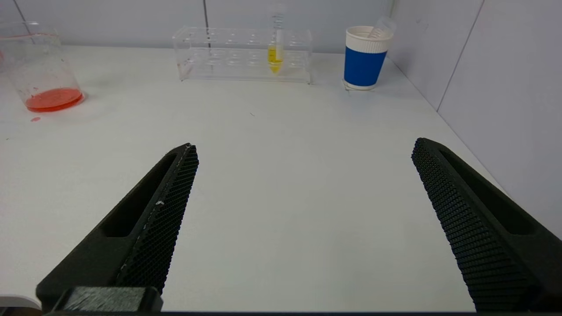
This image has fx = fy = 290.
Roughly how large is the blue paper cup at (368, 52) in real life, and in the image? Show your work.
Actual span ~ 11.1 cm
Endpoints: (366, 89), (370, 26)
Span in pixels = sqrt((370 - 366)**2 + (89 - 26)**2) = 63 px
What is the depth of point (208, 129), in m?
0.390
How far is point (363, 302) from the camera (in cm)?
21.3
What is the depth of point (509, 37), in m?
0.314
